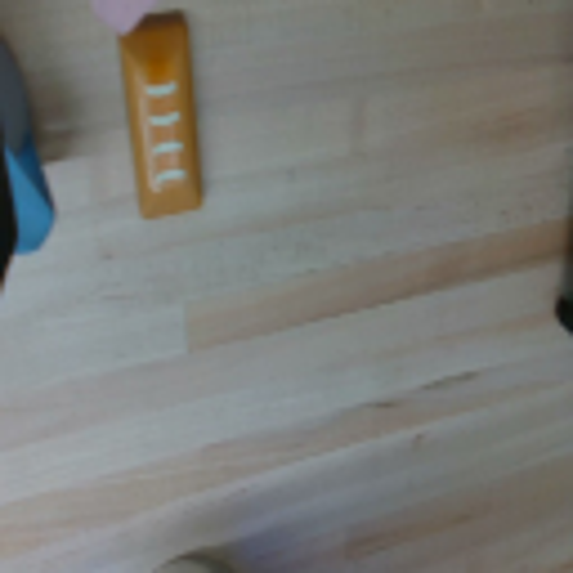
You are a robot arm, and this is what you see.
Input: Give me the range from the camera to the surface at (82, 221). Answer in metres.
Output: 0.421 m.
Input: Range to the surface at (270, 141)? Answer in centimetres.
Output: 44.2 cm.
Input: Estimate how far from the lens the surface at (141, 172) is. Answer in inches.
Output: 15.7 in.
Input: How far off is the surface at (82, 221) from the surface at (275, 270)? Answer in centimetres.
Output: 15.6 cm.
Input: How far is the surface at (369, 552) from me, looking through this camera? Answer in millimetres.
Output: 593 mm.
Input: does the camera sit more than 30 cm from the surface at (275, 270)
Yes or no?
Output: Yes.
